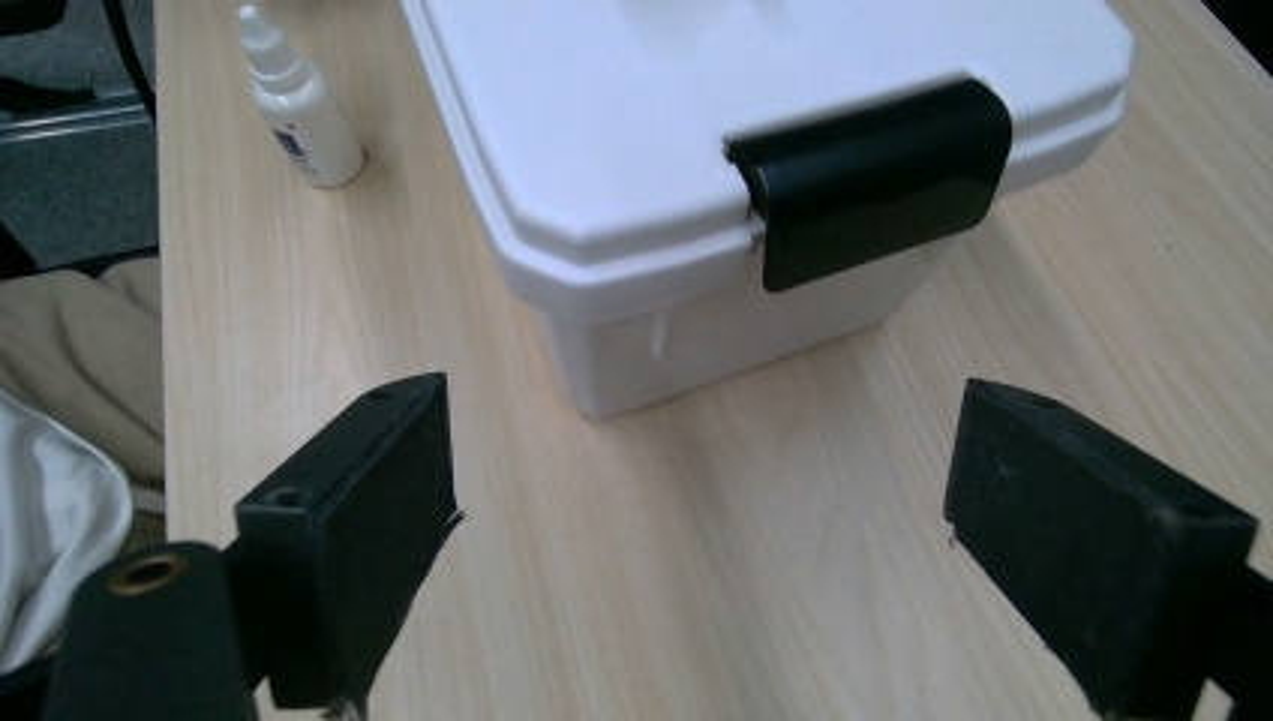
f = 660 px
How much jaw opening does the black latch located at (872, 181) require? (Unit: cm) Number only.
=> 3.6
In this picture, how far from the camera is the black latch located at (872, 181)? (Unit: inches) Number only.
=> 5.9
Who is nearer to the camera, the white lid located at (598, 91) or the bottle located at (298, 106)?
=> white lid
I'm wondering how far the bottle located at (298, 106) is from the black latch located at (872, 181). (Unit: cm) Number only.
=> 23.5
